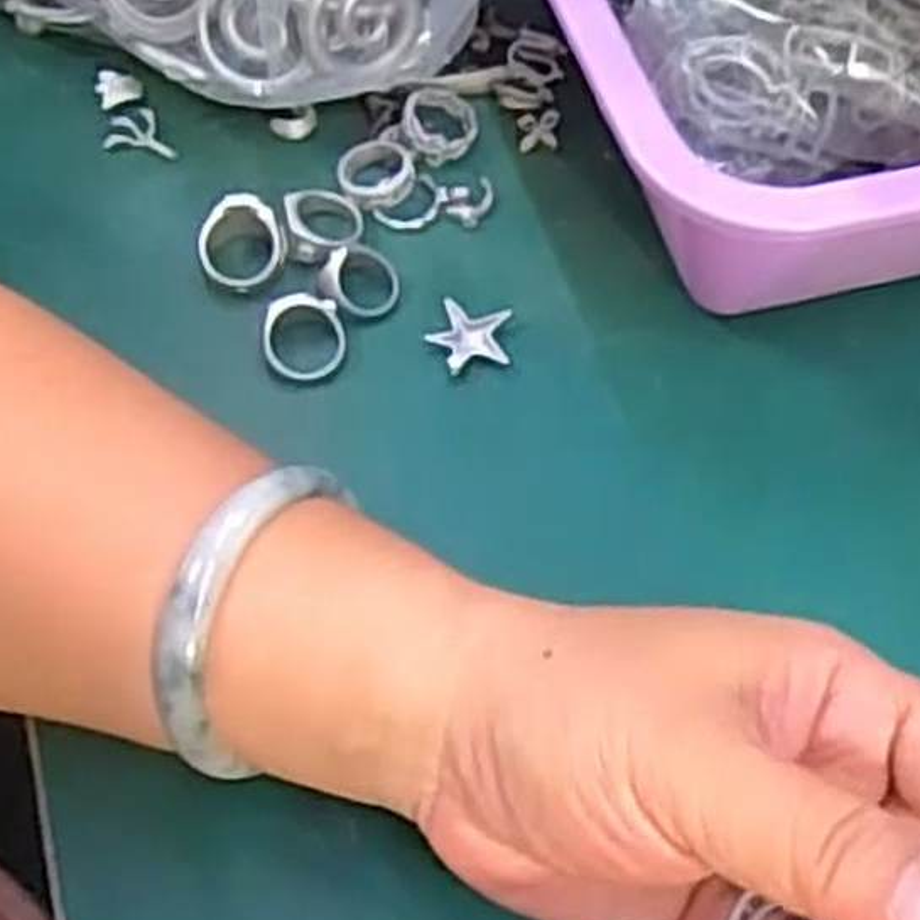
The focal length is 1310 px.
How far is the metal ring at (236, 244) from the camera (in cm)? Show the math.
Edges: (241, 191), (241, 298)
Real size: about 3.1 cm
Size in the image = 298 - 191 = 107 px
Distance from the camera = focal length * real size / size in the image = 1310 * 3.1 / 107 = 38.0 cm
